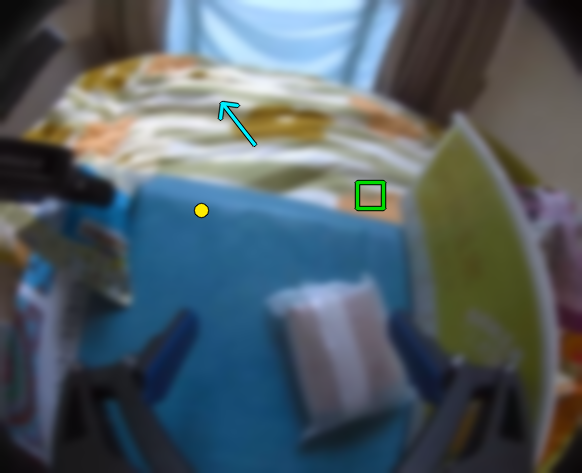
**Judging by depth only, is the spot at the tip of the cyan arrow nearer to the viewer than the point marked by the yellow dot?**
no

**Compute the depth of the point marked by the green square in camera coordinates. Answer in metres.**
0.445

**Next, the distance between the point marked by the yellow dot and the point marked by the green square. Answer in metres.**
0.380

